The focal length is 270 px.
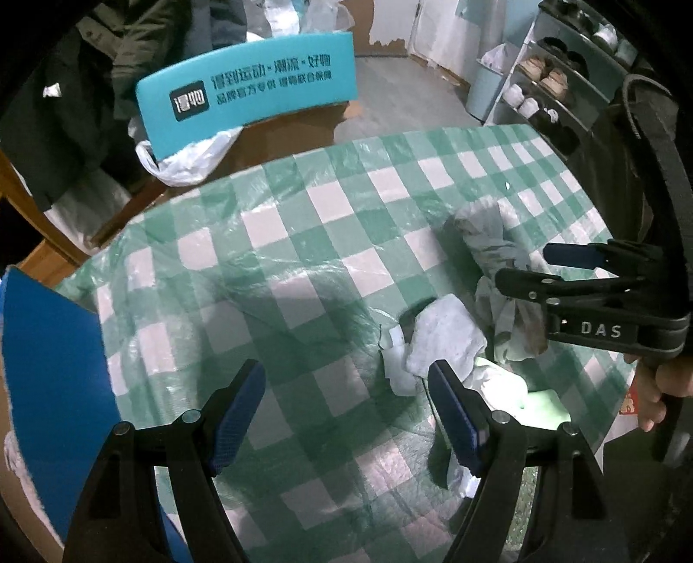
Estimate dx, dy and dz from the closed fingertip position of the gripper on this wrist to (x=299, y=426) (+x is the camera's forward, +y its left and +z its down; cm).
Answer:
(2.6, 3.0, 5.3)

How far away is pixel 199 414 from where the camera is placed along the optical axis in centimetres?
7.0

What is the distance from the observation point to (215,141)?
0.999 ft

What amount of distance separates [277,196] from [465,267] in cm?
17.4

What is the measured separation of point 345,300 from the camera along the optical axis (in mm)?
195

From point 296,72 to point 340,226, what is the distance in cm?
29.6

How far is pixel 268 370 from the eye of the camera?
16.7 centimetres

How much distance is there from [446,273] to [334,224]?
103 millimetres

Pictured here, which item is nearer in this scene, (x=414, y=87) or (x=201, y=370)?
(x=201, y=370)

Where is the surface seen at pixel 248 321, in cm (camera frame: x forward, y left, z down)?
(17.6, 6.7, 2.0)

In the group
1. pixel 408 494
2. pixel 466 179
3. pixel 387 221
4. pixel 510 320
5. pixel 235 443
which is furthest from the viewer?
pixel 466 179

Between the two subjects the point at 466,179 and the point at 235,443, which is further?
the point at 466,179

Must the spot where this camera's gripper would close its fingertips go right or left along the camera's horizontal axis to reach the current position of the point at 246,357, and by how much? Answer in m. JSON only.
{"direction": "left", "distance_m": 0.066}

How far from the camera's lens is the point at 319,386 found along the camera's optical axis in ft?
0.556

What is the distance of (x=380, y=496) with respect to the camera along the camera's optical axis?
0.467ft

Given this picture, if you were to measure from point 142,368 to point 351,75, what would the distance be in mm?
484

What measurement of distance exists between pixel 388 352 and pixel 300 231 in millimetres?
114

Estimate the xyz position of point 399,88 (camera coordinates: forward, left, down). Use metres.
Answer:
(0.973, -0.258, -0.975)

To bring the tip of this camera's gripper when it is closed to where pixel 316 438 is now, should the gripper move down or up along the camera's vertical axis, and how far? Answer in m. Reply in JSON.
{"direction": "down", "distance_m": 0.061}

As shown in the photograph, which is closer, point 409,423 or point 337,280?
point 409,423

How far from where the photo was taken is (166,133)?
0.261m

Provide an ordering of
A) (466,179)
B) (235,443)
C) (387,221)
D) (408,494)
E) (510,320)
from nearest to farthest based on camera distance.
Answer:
(235,443), (408,494), (510,320), (387,221), (466,179)

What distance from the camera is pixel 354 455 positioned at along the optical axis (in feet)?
0.505

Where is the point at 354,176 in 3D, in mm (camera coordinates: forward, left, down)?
(224, -8, -104)

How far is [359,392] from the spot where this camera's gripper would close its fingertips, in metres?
0.054

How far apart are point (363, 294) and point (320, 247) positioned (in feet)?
0.163

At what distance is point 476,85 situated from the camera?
806 mm
